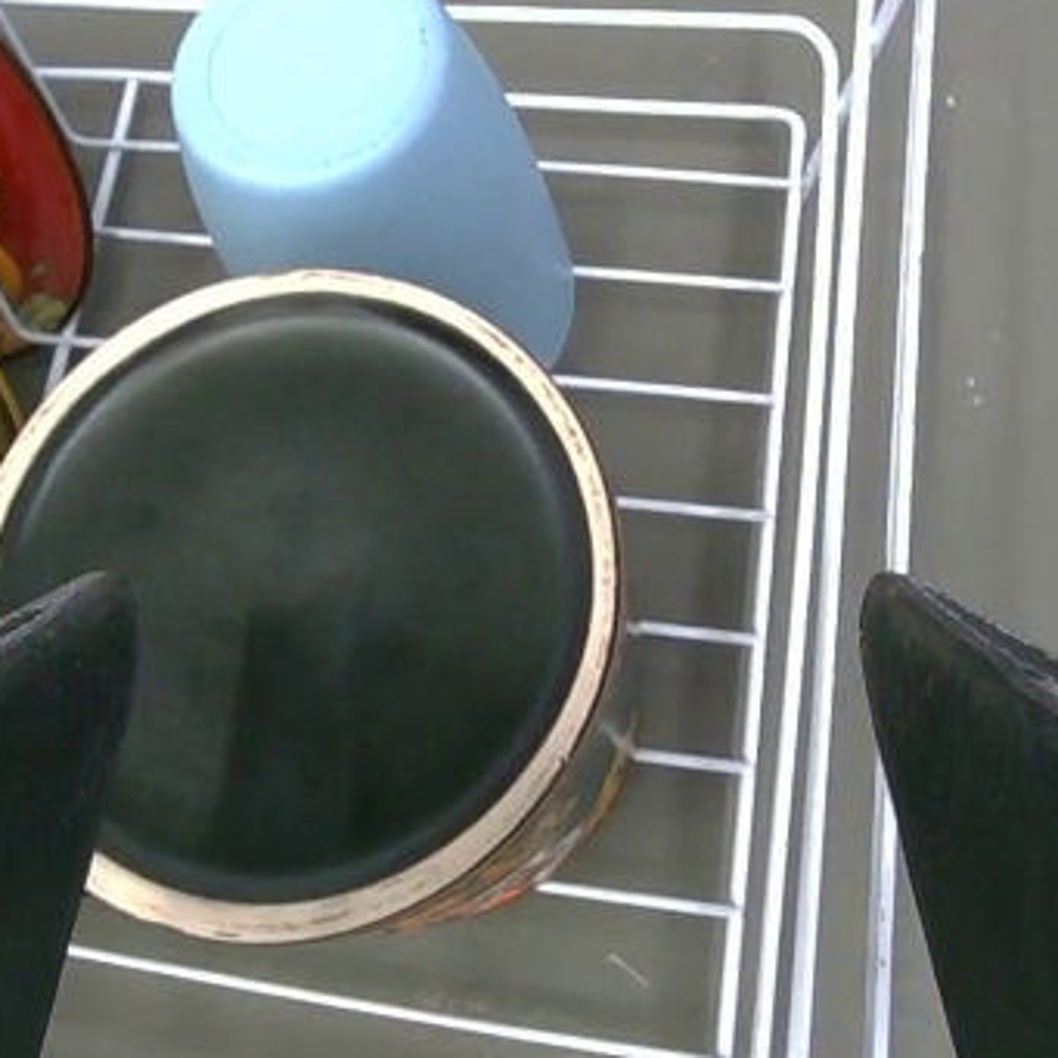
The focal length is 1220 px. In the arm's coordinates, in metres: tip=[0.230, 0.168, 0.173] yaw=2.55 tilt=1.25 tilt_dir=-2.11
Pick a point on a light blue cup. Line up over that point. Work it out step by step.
Light blue cup: at (352, 138)
Spot straight below the gripper: (523, 635)
Offset right in the picture ≈ -0.029 m
Offset up in the picture ≈ 0.086 m
Picture right, in the arm's axes = (cos(yaw), sin(yaw)) = (cos(2.55), sin(2.55)) = (-0.830, 0.558)
Picture up, in the arm's axes = (-sin(yaw), cos(yaw)) = (-0.558, -0.830)
Move = offset right × picture right + offset up × picture up = -0.029 × (-0.830, 0.558) + 0.086 × (-0.558, -0.830) = (-0.024, -0.088) m
New position = tip + move = (0.230, 0.168) + (-0.024, -0.088) = (0.206, 0.080) m
Length of the move = √((-0.024)² + (-0.088)²) = 0.091 m
Lined up before the move (within 0.02 m)? 0.091 ≥ 0.02, so no
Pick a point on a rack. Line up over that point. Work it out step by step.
Rack: at (628, 1016)
Spot straight below the gripper: (523, 635)
Offset right in the picture ≈ 0.002 m
Offset up in the picture ≈ -0.057 m
Picture right, in the arm's axes = (cos(yaw), sin(yaw)) = (cos(2.55), sin(2.55)) = (-0.830, 0.558)
Picture up, in the arm's axes = (-sin(yaw), cos(yaw)) = (-0.558, -0.830)
Move = offset right × picture right + offset up × picture up = 0.002 × (-0.830, 0.558) + (-0.057) × (-0.558, -0.830) = (0.030, 0.048) m
New position = tip + move = (0.230, 0.168) + (0.030, 0.048) = (0.260, 0.216) m
Length of the move = √(0.030² + 0.048²) = 0.057 m
Lined up before the move (within 0.02 m)? 0.057 ≥ 0.02, so no
